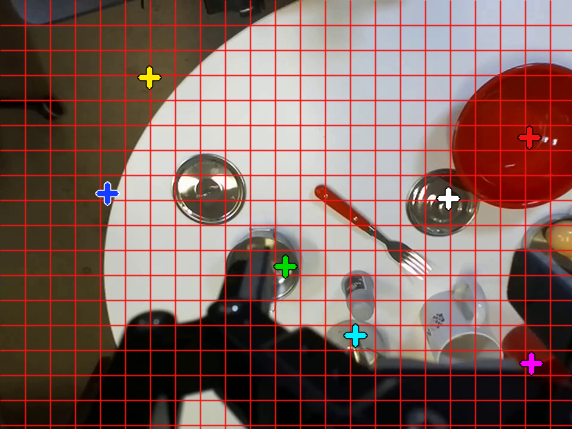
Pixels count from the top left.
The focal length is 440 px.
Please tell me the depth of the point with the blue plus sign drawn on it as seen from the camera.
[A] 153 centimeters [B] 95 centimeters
[A]
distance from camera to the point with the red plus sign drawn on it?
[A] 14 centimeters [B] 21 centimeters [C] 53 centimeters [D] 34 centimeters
[C]
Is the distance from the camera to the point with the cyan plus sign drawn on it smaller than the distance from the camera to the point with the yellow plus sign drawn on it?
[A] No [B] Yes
[B]
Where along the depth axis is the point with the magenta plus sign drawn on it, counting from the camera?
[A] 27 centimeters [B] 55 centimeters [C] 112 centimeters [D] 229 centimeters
[B]
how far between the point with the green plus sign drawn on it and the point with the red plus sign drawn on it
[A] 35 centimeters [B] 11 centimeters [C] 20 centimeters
[A]
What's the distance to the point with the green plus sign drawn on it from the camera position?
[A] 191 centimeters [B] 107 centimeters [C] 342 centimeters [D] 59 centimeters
[D]
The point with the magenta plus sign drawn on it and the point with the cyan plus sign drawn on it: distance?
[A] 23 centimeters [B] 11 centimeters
[A]
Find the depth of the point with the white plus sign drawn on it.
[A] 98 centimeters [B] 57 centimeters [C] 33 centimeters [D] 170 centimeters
[B]
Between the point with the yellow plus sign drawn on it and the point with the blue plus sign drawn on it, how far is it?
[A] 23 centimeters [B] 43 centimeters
[B]
